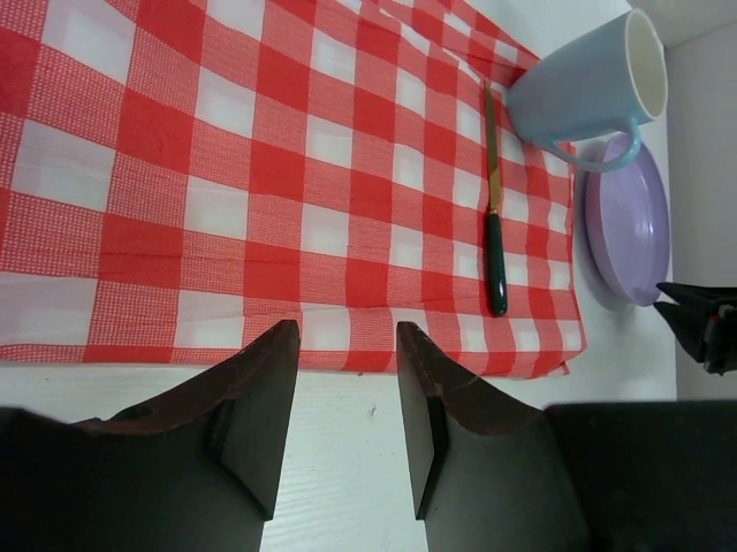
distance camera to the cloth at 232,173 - 225mm.
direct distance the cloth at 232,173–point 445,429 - 191mm.
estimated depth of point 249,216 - 230mm.
